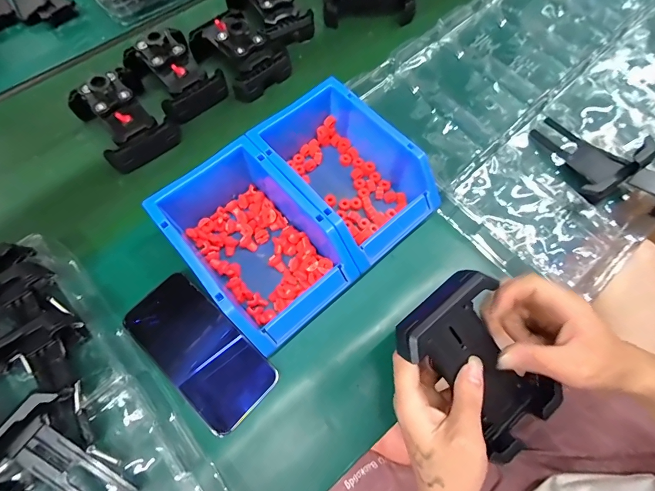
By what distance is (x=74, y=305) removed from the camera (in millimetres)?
344

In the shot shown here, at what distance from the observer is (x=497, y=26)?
20.98 inches

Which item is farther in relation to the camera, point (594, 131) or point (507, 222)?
point (594, 131)

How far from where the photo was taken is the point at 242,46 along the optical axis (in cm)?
45.9

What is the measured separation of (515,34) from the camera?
1.709 ft

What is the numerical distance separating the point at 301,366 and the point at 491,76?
1.479 ft

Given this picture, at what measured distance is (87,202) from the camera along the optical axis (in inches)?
17.24

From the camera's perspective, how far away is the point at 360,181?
0.42 m

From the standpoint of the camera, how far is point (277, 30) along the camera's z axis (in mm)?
508

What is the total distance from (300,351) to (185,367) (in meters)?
0.11

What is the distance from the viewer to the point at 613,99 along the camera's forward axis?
0.48 m

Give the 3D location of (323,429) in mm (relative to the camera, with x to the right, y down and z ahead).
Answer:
(-3, 176, 336)

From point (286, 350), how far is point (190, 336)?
3.98 inches

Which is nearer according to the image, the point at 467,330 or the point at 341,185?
the point at 467,330

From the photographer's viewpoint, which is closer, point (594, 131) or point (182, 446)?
point (182, 446)

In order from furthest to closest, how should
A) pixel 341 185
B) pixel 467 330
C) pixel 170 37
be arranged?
pixel 170 37, pixel 341 185, pixel 467 330

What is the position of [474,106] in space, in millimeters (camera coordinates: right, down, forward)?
(198, -188, 474)

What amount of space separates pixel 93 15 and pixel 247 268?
1.656 ft

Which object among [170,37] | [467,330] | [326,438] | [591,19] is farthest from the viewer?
[591,19]

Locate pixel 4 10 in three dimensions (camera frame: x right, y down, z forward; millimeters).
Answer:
(-507, -369, 553)

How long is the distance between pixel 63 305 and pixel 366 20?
21.87 inches

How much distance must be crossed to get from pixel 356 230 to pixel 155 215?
8.05 inches

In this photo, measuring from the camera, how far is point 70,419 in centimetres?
31.7
